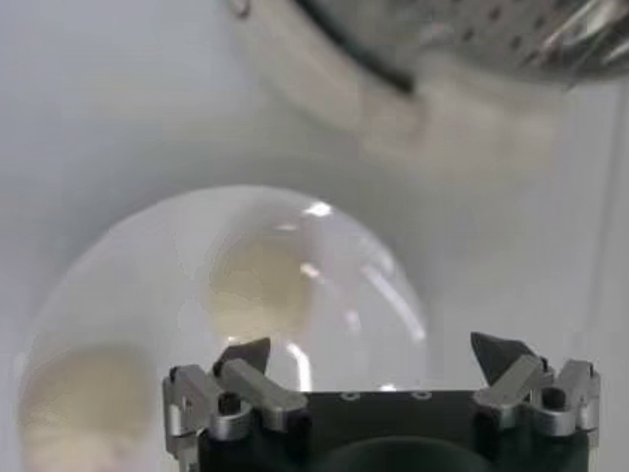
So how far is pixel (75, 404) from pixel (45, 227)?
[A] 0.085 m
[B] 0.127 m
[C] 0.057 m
[B] 0.127 m
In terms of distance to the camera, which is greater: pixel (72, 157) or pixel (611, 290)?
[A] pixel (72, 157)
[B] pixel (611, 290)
[B] pixel (611, 290)
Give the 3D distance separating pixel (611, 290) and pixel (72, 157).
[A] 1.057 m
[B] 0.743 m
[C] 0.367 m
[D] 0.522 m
[D] 0.522 m
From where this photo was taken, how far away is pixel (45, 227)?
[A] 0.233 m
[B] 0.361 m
[B] 0.361 m
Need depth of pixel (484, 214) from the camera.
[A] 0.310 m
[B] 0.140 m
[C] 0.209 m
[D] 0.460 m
[D] 0.460 m
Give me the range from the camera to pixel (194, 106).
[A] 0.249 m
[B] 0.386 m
[B] 0.386 m
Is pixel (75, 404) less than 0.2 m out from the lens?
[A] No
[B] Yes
[A] No
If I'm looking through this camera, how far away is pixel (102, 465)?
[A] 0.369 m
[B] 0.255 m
[A] 0.369 m
